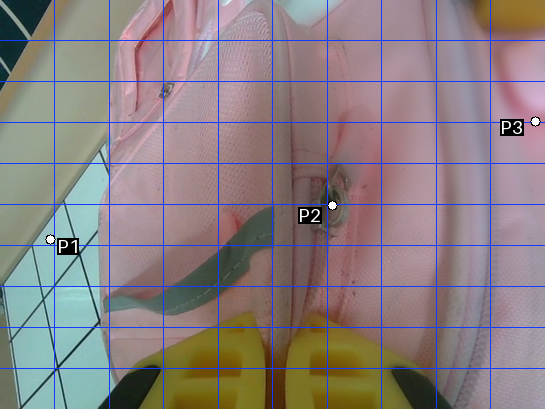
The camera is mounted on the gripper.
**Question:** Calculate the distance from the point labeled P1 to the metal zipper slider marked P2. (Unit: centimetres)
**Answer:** My estimate is 51.5 cm.

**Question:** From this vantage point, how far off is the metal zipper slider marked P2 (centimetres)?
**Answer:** That's 9.6 cm.

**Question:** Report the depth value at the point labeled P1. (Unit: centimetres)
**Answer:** I'd estimate 48.3 cm.

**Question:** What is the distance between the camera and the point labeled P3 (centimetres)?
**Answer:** Approximately 11.6 cm.

